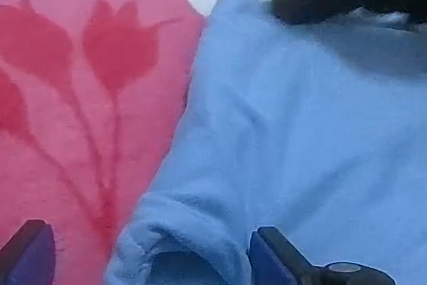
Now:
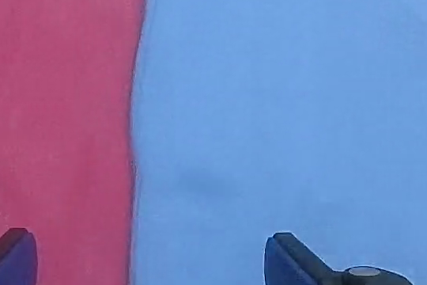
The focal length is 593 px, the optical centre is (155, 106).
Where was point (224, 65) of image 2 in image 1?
out of view
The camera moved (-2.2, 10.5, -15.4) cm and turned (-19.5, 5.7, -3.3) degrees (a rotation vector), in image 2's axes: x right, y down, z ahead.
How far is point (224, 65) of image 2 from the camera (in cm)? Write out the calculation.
Match in image 1: out of view, so can't triangulate
Estimated depth ≈ 23.0 cm
